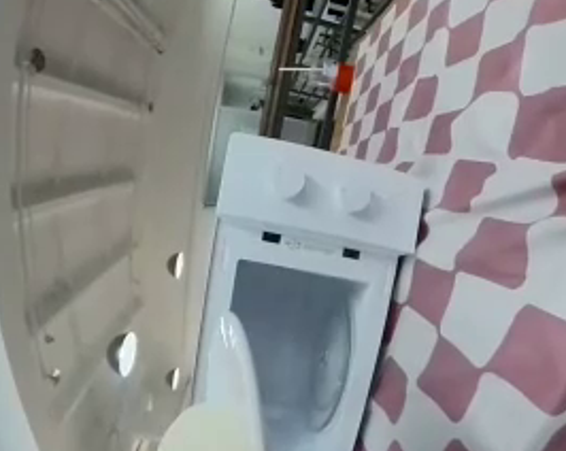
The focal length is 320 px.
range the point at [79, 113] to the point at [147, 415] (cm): 473.2
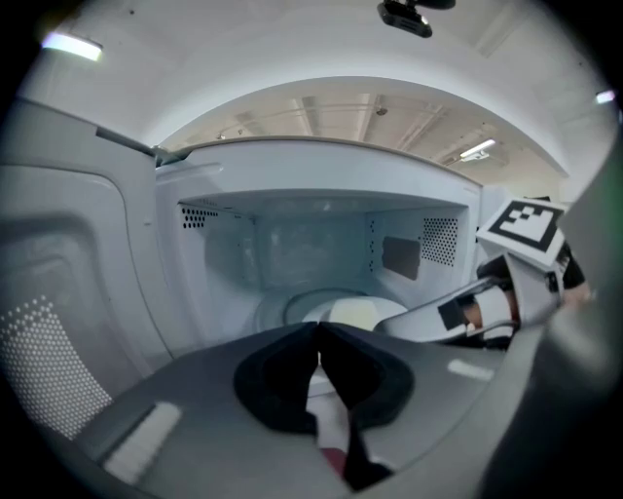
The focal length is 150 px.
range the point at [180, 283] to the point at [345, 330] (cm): 11.0
